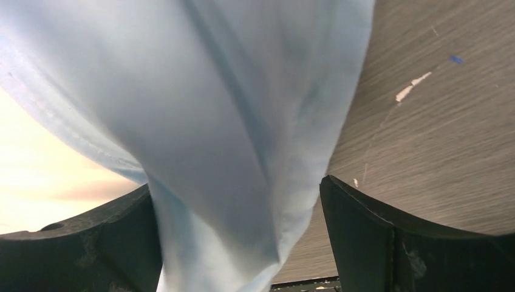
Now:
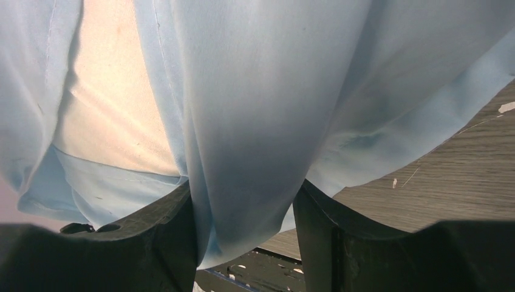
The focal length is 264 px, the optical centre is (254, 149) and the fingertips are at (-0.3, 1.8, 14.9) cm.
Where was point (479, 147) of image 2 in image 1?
[399, 131]
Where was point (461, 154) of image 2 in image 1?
[390, 141]
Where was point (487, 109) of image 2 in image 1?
[388, 102]
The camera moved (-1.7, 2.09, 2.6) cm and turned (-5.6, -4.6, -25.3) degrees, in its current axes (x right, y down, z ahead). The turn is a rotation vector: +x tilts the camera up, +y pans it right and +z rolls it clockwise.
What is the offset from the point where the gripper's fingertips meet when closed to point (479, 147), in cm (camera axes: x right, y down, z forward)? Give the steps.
In image 1: (399, 131)
Lens distortion: small
Without the rotation = (399, 131) rotated by (5.6, 4.6, 25.3) degrees = (426, 176)
Shift in x = 426 - 479 = -53 px
Pixels from centre = 426 - 254 = 172 px
Depth = (focal length * move right - pixels from centre * move ahead) / shift = (264 * (-1.7) - 172 * 2.6) / (-53) = (-448.8 - 447.2) / (-53) = -896 / (-53) = 16.9 cm
Right of the camera ~ 14.7 cm
Down from the camera ~ -0.1 cm
Offset = (right, down, depth) - fingertips = (14.7, -0.1, 16.9) - (-0.3, 1.8, 14.9) = (15.0, -1.9, 2.0) cm
Between the fingers? no
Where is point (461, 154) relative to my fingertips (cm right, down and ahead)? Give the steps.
In image 1: (390, 141)
Lens distortion: small
Without the rotation = (390, 141) rotated by (5.6, 4.6, 25.3) degrees = (412, 181)
Shift in x = 412 - 461 = -49 px
Pixels from centre = 412 - 254 = 158 px
Depth = (focal length * move right - pixels from centre * move ahead) / shift = (264 * (-1.7) - 158 * 2.6) / (-49) = (-448.8 - 410.8) / (-49) = -859.6 / (-49) = 17.5 cm
Right of the camera ~ 13.9 cm
Down from the camera ~ 0.4 cm
Offset = (right, down, depth) - fingertips = (13.9, 0.4, 17.5) - (-0.3, 1.8, 14.9) = (14.2, -1.4, 2.6) cm
Between the fingers? no
